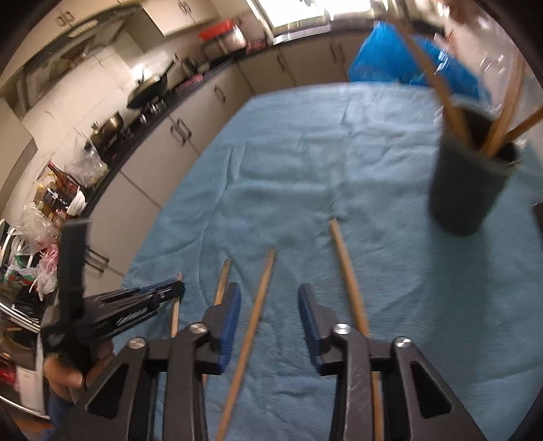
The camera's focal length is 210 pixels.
Tell me the distance from the viewpoint to the spot at pixel (101,246). Report lengths in centimeters. Format: JSON
Answer:
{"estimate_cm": 70.8}
what depth is the spot at pixel (419,136) at
Report lengths in centimeters. Format: JSON
Answer:
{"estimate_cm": 21.3}
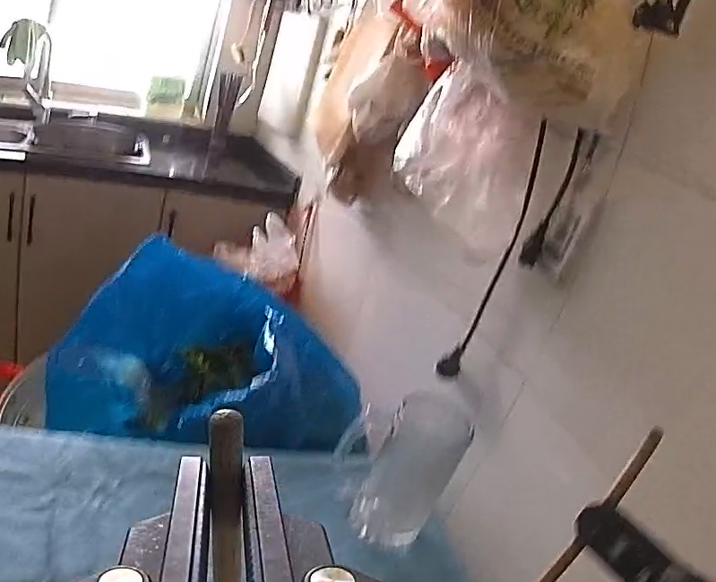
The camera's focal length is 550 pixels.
Tell me the distance from the viewpoint to the spot at pixel (278,22). Report lengths in centimeters. Format: JSON
Answer:
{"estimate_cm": 159.7}
what depth is the spot at pixel (465,496) at
Report lengths in centimeters. Format: JSON
Answer:
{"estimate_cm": 73.6}
